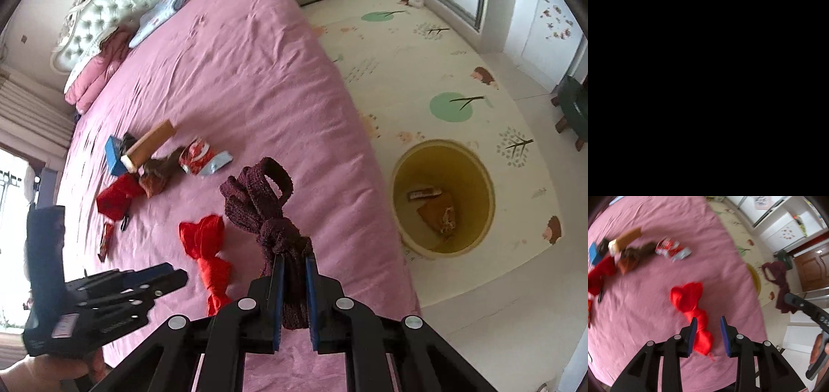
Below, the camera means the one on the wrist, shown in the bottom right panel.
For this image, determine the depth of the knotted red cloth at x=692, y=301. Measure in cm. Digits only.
17.0

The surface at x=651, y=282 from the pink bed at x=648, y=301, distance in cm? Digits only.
4.6

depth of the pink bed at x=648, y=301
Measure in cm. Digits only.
17.7

